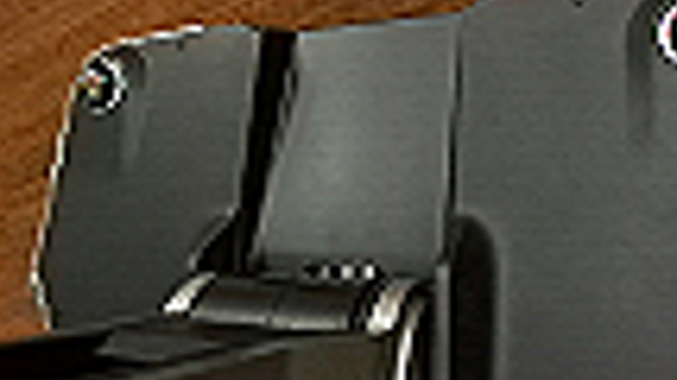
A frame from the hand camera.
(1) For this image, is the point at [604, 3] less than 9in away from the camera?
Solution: no
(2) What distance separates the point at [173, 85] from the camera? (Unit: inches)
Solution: 22.5in
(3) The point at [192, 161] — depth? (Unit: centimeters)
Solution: 54.2cm
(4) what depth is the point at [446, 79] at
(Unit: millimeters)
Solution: 477mm
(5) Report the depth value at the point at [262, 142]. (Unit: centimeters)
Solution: 53.3cm
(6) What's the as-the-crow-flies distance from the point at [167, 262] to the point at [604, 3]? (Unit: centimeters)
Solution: 42.2cm
